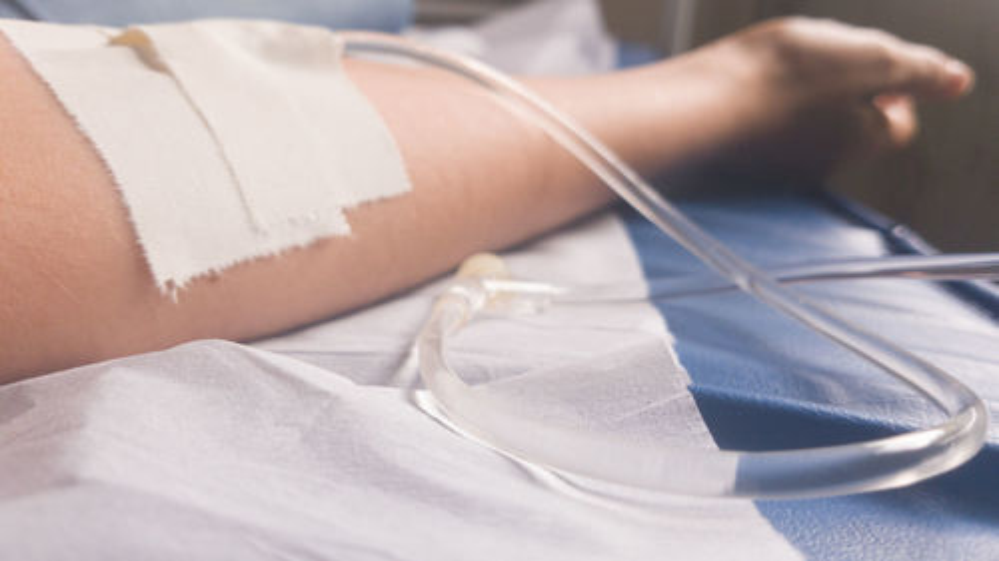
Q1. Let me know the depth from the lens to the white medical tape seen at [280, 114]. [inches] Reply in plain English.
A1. The distance from the camera to the white medical tape seen at [280, 114] comes out to 13.0 inches.

